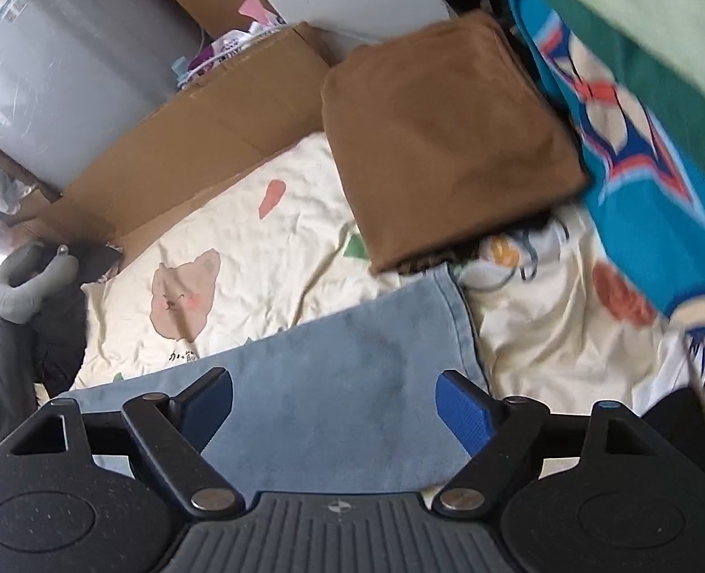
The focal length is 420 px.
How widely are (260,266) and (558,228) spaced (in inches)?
17.40

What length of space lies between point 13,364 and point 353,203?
3.129 feet

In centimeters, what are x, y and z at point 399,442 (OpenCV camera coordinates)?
(5.2, 17.1, 43.2)

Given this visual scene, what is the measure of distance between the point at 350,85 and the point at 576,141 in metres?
0.331

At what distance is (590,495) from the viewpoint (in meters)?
0.054

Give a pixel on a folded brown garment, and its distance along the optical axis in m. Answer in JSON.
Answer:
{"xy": [449, 130], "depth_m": 0.473}

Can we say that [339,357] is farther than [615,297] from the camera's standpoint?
Yes

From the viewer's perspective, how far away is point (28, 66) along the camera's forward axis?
0.575 meters

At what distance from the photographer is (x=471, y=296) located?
18.08 inches

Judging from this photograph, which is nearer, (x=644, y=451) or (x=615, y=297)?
(x=644, y=451)

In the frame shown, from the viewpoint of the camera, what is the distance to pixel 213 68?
62.2 centimetres

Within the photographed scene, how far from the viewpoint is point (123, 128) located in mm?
766

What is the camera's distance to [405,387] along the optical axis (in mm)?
453

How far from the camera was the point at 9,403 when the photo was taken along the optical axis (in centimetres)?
77.7

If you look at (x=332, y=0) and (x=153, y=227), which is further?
(x=153, y=227)

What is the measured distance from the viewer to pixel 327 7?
55.4cm

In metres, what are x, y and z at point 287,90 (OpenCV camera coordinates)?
(-0.109, -0.333, 0.650)

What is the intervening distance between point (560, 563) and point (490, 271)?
441 mm
